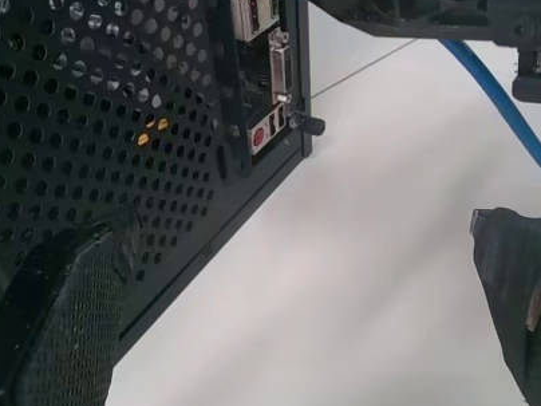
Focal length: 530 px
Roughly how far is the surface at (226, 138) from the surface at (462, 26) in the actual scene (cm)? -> 12.2
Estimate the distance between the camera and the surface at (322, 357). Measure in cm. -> 22.1
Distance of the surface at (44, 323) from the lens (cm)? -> 6.5
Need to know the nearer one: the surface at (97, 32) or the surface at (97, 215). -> surface at (97, 32)
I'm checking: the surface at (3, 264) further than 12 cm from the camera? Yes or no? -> Yes.
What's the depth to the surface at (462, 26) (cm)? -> 14.3
